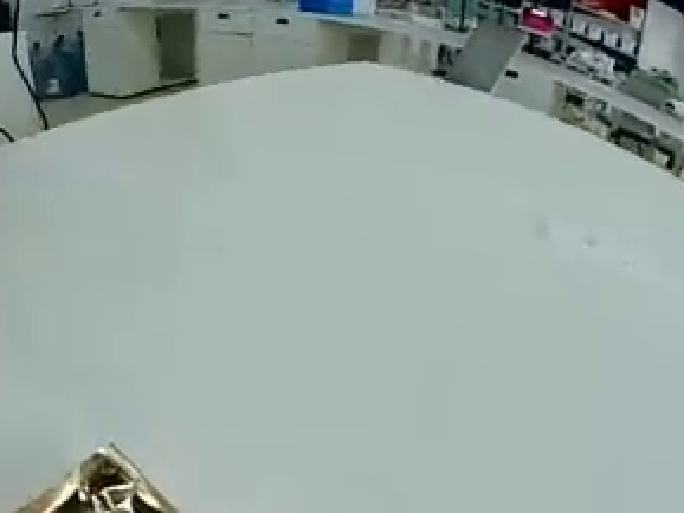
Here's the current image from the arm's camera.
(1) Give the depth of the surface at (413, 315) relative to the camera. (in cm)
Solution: 23.7 centimetres
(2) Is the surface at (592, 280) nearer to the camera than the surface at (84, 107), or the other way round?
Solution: The surface at (592, 280)
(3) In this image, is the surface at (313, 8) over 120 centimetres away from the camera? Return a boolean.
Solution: True
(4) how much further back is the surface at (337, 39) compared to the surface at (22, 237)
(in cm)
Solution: 225.4 centimetres
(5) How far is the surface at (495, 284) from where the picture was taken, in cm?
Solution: 27.7 centimetres
